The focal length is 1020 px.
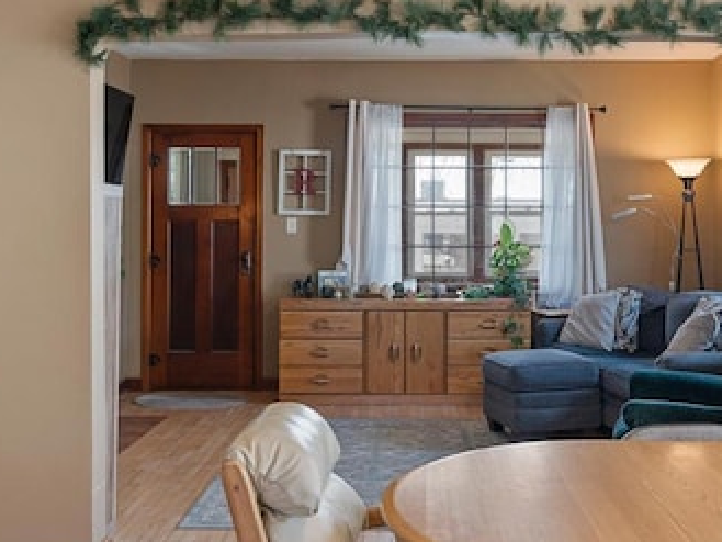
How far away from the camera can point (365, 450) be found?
18.1ft

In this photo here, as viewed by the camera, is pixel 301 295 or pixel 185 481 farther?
pixel 301 295

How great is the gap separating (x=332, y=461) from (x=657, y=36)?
206 centimetres

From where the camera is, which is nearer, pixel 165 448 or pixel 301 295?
pixel 165 448

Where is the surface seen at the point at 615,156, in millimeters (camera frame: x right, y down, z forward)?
(1826, -818, 7178)

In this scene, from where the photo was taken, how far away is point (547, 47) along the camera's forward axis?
3520mm

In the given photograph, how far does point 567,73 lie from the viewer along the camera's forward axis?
717 centimetres

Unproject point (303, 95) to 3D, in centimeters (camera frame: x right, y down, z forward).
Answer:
(-41, -128, 738)

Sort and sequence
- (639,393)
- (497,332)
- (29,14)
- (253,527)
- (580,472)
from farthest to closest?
(497,332) → (639,393) → (29,14) → (580,472) → (253,527)

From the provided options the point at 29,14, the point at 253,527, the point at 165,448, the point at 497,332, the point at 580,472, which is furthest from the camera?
the point at 497,332

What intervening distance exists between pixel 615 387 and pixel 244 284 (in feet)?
10.4

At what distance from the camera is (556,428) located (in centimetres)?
556

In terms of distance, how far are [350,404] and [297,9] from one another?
377 centimetres

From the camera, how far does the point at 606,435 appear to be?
5626 millimetres

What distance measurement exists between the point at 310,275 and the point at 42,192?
3957mm

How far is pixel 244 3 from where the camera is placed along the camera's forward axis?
136 inches

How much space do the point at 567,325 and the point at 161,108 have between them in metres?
3.34

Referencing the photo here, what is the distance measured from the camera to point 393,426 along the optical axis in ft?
20.1

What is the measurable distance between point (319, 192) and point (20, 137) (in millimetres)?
3973

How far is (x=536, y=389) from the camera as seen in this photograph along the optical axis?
5.50 metres

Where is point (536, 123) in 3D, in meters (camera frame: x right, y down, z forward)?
(1.27, -1.07, 7.27)

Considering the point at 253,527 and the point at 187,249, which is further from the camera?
the point at 187,249

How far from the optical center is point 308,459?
6.01ft
